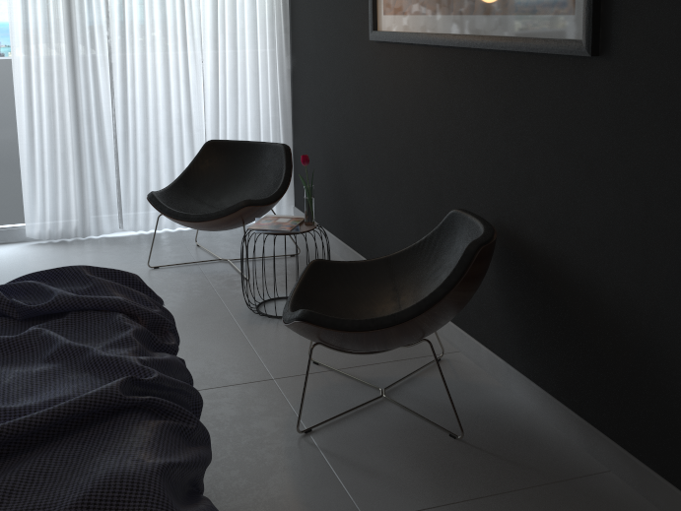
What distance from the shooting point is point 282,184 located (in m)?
5.12

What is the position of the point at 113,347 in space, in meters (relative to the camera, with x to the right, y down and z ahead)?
(-0.65, 0.26, 2.52)

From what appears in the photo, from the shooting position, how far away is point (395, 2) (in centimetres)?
416

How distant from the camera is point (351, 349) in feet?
10.4

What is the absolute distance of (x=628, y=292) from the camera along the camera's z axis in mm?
2735

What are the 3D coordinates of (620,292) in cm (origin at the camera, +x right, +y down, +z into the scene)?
(88, 11, 277)

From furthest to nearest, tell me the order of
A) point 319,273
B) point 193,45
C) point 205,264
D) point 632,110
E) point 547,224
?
point 193,45 > point 205,264 > point 319,273 > point 547,224 > point 632,110

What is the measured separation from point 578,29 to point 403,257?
49.7 inches

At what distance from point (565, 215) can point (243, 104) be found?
3422 mm

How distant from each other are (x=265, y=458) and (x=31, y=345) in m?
0.92

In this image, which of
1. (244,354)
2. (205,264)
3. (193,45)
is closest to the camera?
(244,354)

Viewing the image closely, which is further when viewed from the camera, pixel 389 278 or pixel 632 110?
pixel 389 278

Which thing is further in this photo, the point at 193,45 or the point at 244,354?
the point at 193,45

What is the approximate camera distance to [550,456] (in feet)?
9.92

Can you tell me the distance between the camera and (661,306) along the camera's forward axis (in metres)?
2.59

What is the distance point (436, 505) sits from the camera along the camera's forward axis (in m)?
2.75

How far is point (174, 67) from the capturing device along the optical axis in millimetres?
5769

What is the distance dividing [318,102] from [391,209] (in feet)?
4.25

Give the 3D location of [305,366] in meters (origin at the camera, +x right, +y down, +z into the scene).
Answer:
(-0.15, 0.47, 3.77)

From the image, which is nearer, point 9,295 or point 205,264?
point 9,295

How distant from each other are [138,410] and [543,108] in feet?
5.72

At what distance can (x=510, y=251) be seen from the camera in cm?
340

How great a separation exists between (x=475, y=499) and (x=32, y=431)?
4.56ft
